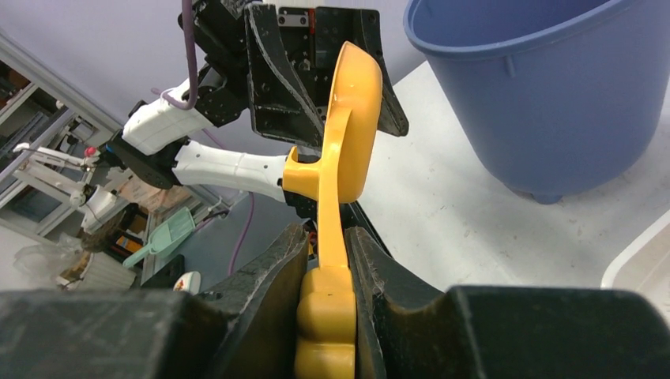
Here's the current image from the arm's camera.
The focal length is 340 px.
(1) Between pixel (650, 293) and pixel (513, 70), what's closest to the camera?
A. pixel (513, 70)
B. pixel (650, 293)
Solution: A. pixel (513, 70)
(2) Between pixel (262, 361) and pixel (16, 193), what's closest to the camera?
A. pixel (16, 193)
B. pixel (262, 361)
Solution: B. pixel (262, 361)
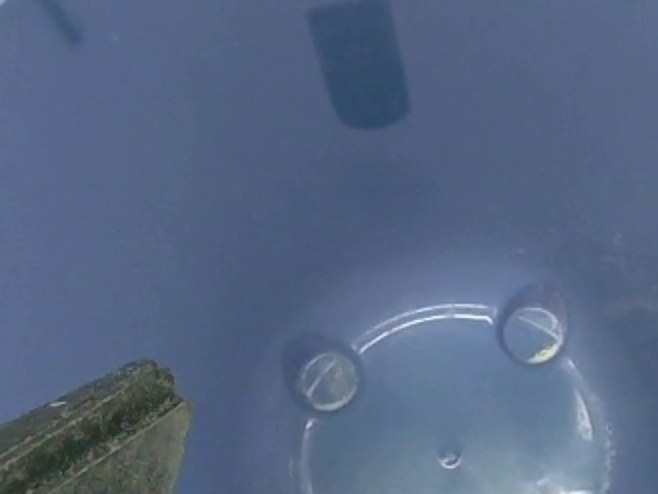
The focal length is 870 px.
(3) Between pixel (603, 69) and pixel (223, 187), what's closest to the camera?
A. pixel (223, 187)
B. pixel (603, 69)
Solution: B. pixel (603, 69)
(4) Between pixel (359, 335) and pixel (41, 51), what's closest to the camera?
A. pixel (359, 335)
B. pixel (41, 51)
Solution: B. pixel (41, 51)
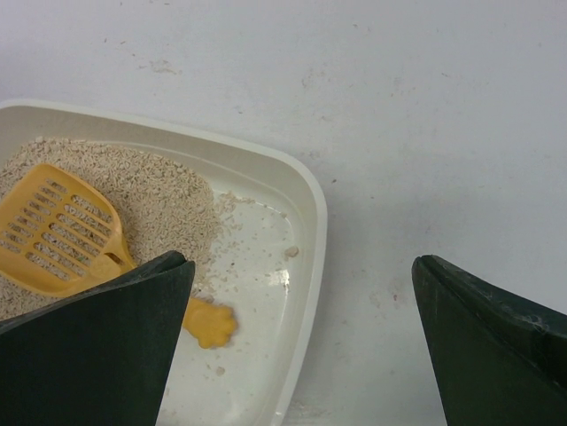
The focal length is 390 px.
(5) Between pixel (505, 344) and pixel (466, 243), what's closest to the camera?
A. pixel (505, 344)
B. pixel (466, 243)
Solution: A. pixel (505, 344)
(6) Between pixel (424, 103) and pixel (41, 74), what's closest to the camera?
A. pixel (41, 74)
B. pixel (424, 103)
Solution: B. pixel (424, 103)
